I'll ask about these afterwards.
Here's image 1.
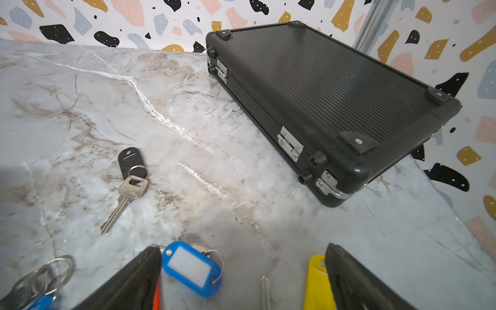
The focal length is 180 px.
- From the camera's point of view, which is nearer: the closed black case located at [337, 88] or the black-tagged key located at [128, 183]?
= black-tagged key
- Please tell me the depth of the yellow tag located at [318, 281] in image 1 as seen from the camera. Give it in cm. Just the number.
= 13.8
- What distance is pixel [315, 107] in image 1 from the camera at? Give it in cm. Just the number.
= 17.5
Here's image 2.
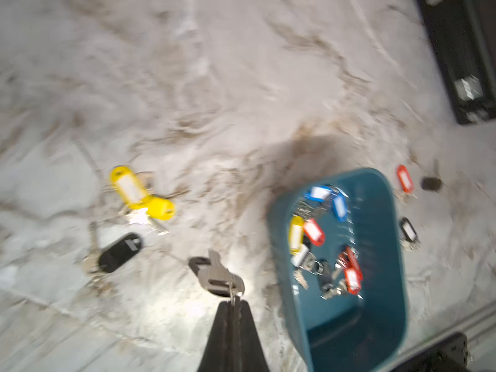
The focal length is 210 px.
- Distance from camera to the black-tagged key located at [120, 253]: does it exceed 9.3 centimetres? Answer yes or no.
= Yes.
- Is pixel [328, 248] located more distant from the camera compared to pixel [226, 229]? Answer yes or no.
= Yes.
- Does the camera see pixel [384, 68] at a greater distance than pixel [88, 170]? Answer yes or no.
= Yes.
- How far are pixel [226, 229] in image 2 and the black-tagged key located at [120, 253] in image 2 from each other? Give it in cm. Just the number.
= 12.0
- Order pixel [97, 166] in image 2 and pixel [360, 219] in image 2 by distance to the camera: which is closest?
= pixel [97, 166] in image 2
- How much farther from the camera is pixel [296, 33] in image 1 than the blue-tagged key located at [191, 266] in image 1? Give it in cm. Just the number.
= 16.6
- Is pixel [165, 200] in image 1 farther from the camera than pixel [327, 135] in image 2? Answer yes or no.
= No.
